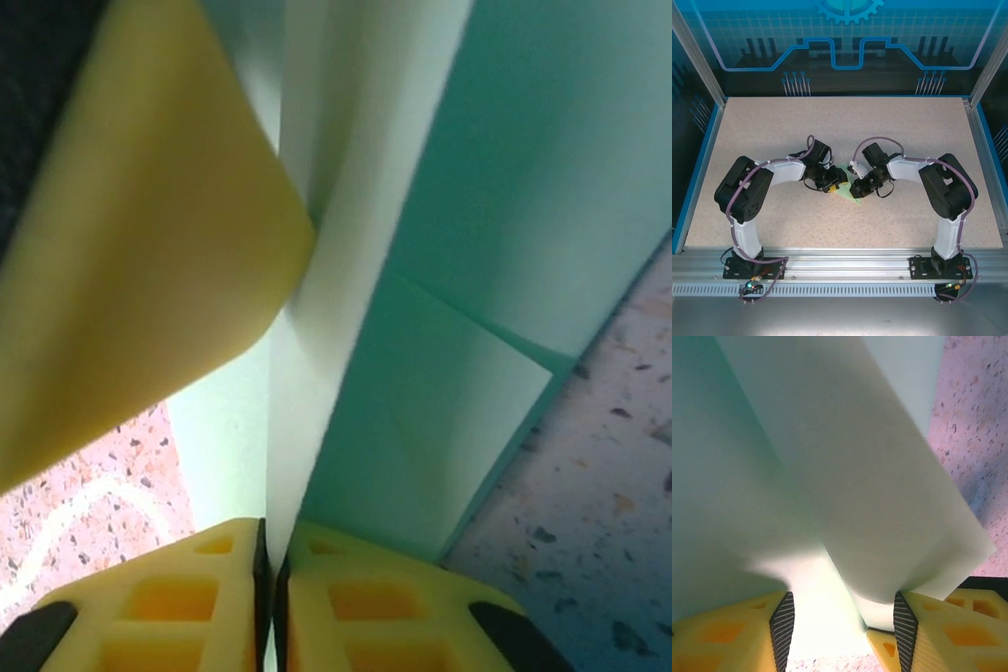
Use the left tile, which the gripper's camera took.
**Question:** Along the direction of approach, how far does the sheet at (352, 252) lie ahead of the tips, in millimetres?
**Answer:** about 6 millimetres

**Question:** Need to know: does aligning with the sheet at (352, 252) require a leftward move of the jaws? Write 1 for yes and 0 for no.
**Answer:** 0

